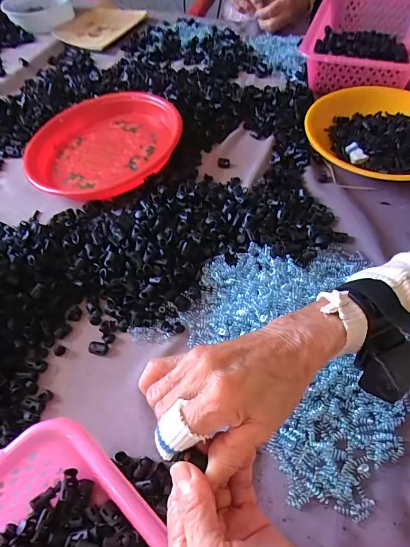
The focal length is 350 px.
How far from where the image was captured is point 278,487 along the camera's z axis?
0.30 meters

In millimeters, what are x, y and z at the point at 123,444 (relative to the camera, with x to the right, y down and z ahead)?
(-82, 171, 340)

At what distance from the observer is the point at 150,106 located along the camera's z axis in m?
0.64

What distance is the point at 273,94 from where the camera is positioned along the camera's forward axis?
65.6 cm

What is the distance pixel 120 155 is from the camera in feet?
1.95

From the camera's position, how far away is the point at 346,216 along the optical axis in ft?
1.60

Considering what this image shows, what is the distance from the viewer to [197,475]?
198mm

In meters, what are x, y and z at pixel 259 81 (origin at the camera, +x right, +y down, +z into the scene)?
(0.114, -0.391, 0.748)

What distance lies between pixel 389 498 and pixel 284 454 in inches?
3.82

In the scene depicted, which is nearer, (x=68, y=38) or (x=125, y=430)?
(x=125, y=430)

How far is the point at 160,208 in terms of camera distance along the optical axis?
0.50m

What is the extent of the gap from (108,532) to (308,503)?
173mm

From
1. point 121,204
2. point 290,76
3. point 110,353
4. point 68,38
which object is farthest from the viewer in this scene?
point 68,38

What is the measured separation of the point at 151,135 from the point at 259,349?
0.49m

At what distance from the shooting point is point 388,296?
262mm

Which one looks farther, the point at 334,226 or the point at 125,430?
the point at 334,226

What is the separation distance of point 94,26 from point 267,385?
3.421 feet

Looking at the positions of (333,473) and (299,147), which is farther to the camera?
(299,147)

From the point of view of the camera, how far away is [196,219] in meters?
0.49

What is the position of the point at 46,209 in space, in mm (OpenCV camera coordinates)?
(-242, -96, 563)

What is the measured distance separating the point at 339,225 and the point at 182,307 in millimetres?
247

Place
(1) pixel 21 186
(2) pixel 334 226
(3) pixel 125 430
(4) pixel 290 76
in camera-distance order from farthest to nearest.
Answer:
(4) pixel 290 76, (1) pixel 21 186, (2) pixel 334 226, (3) pixel 125 430

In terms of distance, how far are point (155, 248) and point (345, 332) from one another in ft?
0.85
